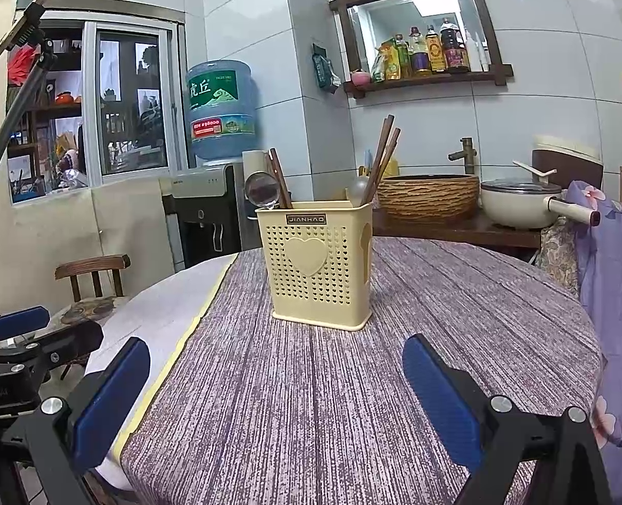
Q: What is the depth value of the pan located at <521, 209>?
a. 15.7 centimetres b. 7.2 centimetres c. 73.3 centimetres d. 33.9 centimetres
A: c
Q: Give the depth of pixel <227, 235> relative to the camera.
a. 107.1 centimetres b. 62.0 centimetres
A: a
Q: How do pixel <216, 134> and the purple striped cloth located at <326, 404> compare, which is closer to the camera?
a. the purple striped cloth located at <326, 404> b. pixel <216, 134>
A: a
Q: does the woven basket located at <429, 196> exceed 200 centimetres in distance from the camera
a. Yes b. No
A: b
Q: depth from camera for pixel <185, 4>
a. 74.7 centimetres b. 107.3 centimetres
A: b
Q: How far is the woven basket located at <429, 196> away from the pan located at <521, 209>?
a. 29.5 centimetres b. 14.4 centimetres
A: a
